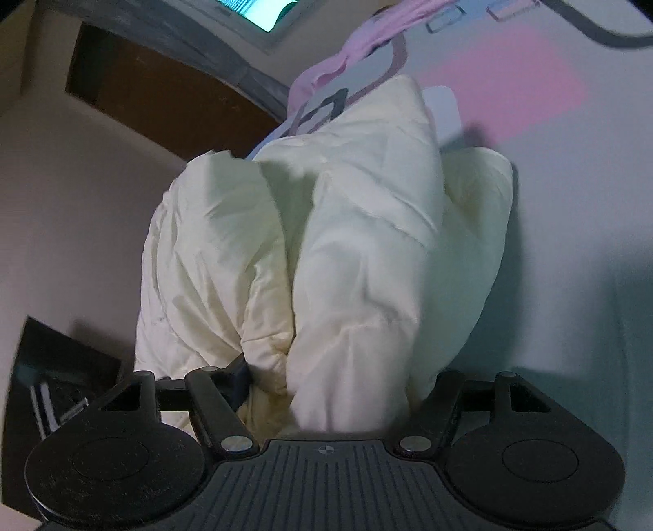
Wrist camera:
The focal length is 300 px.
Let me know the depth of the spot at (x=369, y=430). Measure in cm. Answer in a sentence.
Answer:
The distance from the camera to the spot at (x=369, y=430) comes out to 8 centimeters.
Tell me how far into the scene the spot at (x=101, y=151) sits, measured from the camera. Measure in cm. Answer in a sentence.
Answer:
Seen from the camera, the spot at (x=101, y=151) lies at a depth of 174 centimeters.
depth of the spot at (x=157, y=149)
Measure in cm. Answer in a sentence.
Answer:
The spot at (x=157, y=149) is at a depth of 202 centimeters.
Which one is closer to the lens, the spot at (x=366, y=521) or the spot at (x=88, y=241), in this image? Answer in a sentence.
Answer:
Of the spot at (x=366, y=521) and the spot at (x=88, y=241), the shallower in depth is the spot at (x=366, y=521).
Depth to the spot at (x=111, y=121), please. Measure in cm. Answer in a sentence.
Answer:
The image puts the spot at (x=111, y=121) at a depth of 175 centimeters.
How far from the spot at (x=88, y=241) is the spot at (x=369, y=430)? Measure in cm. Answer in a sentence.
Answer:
A straight line from the spot at (x=369, y=430) to the spot at (x=88, y=241) would be 232 centimeters long.
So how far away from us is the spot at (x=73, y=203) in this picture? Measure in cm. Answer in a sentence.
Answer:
The depth of the spot at (x=73, y=203) is 157 centimeters.
